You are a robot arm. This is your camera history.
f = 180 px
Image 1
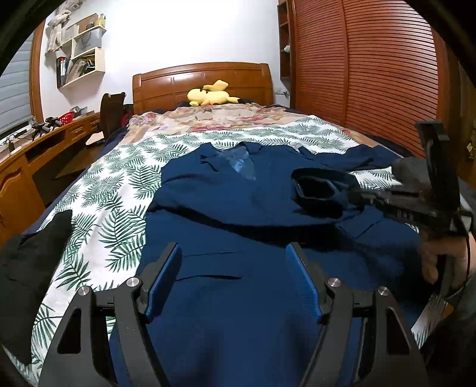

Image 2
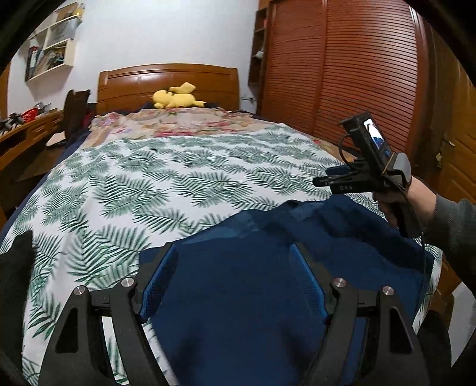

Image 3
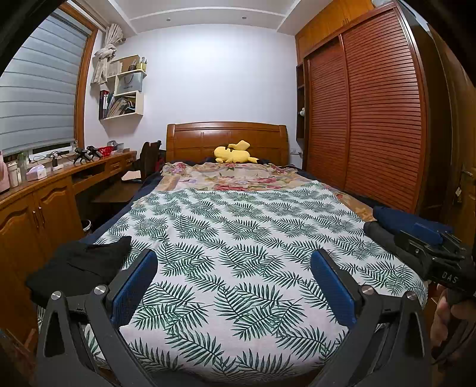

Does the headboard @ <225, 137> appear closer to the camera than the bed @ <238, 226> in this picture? No.
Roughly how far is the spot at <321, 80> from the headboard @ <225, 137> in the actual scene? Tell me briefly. Measured point to point, the spot at <321, 80> and the headboard @ <225, 137> are 47.1 inches apart.
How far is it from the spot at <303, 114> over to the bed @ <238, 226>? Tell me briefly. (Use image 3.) The segment joining the spot at <303, 114> and the bed @ <238, 226> has a length of 63.6 inches.
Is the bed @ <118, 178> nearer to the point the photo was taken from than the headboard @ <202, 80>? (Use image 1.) Yes.
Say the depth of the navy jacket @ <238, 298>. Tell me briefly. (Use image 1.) The range from the camera to the navy jacket @ <238, 298> is 7.4 inches.
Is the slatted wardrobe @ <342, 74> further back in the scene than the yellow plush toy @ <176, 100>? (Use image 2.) No.
